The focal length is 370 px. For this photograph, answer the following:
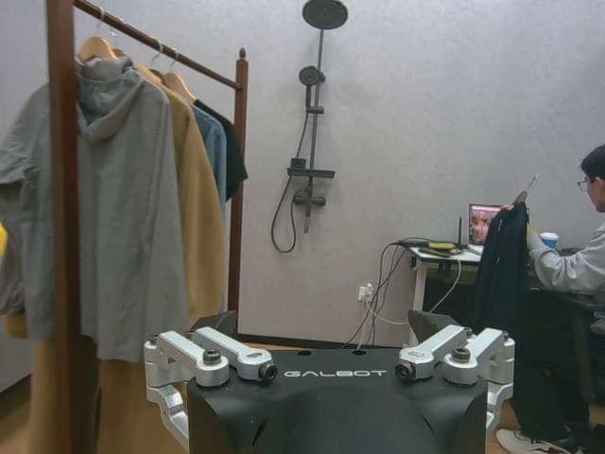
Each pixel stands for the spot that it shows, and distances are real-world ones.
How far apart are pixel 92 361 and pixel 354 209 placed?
5.483 ft

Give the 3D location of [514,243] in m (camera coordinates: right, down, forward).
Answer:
(0.763, 0.040, 1.344)

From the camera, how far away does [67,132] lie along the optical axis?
0.84 metres

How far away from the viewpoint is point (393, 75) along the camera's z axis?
2.20 m

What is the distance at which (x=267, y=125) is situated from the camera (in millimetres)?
2282

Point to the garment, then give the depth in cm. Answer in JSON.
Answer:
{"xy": [501, 270], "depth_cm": 137.8}

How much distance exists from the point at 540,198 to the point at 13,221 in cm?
252.5

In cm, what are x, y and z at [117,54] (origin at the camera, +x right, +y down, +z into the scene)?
(-46.0, -43.8, 90.7)

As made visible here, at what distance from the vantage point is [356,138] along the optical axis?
7.416ft

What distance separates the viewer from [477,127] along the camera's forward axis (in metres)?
2.21

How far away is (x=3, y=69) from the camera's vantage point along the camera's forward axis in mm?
2448

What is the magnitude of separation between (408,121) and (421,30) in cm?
52.4

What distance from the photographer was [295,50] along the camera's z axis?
221.9 centimetres

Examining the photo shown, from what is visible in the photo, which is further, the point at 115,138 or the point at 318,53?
the point at 318,53

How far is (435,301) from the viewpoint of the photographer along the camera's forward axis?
2.06m

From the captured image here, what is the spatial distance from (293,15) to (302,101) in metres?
0.50

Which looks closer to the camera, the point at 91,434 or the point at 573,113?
the point at 91,434

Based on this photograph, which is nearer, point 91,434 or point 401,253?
point 91,434

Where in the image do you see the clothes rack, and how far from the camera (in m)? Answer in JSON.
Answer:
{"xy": [61, 199], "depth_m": 0.845}
